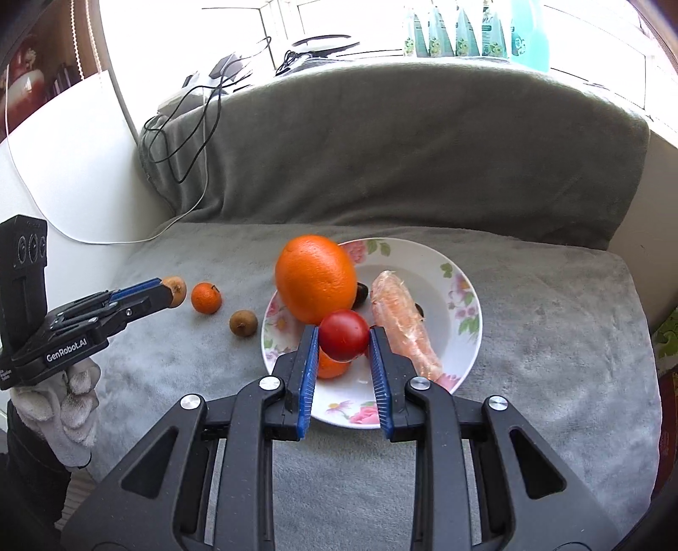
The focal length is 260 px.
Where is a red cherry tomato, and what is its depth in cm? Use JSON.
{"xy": [342, 332], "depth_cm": 11.4}
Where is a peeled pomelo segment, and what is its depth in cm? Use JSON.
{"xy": [394, 310], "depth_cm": 17.1}
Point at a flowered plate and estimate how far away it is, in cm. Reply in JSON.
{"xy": [445, 297], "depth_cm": 21.0}
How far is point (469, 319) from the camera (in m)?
0.182
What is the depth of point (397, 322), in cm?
16.6
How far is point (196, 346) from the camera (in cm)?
24.4
